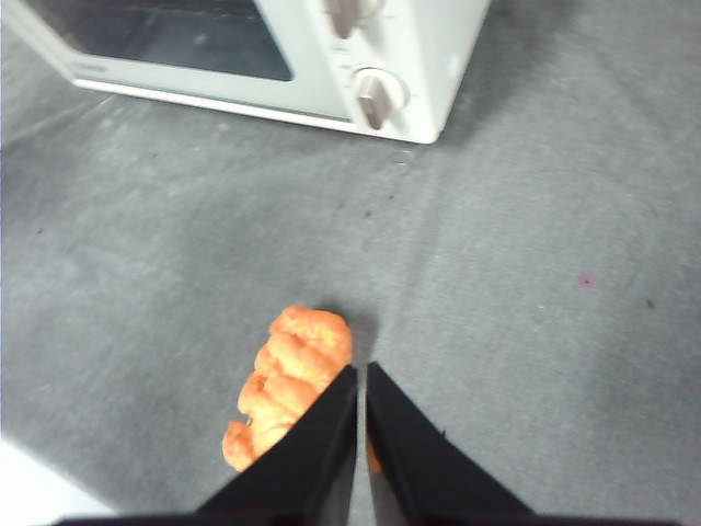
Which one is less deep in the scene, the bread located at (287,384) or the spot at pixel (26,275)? The bread located at (287,384)
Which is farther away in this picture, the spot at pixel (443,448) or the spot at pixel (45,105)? The spot at pixel (45,105)
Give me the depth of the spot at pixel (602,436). 279 mm
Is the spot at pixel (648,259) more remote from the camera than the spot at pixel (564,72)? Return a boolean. False
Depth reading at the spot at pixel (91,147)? 471 mm
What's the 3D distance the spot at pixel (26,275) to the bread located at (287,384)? 281 mm
